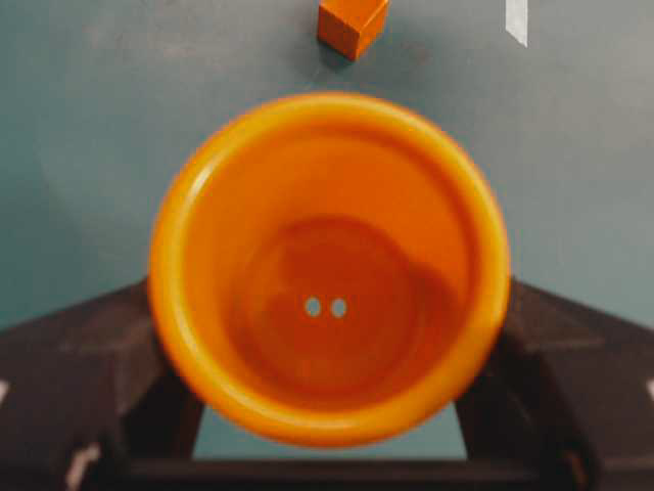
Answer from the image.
The orange cup is approximately 0.057 metres in width.
Seen from the camera, the orange cup lies at a depth of 0.156 metres.
